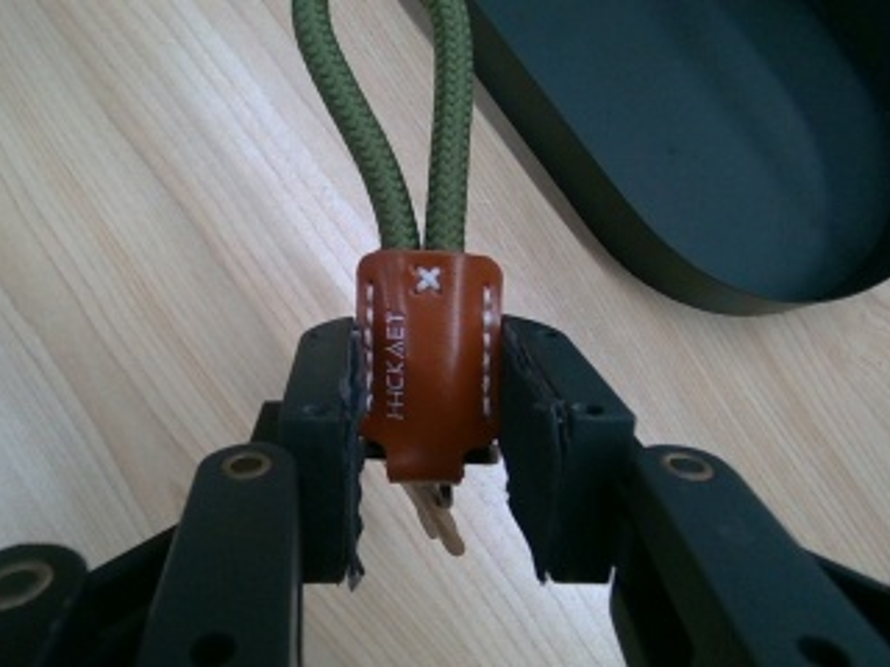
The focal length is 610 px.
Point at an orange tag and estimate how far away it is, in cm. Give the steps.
Pixel: (429, 293)
Edges: (429, 251), (429, 482)
Apparent size = 482 − 251 = 231 px
Physical size ≈ 3.5 cm
Distance = focal length × physical size / apparent size = 610 × 3.5 / 231 = 9.2 cm
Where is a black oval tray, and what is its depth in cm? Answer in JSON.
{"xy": [743, 129], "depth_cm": 25.2}
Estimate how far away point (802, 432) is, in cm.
23.5
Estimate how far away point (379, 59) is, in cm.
24.1
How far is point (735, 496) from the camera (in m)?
0.07
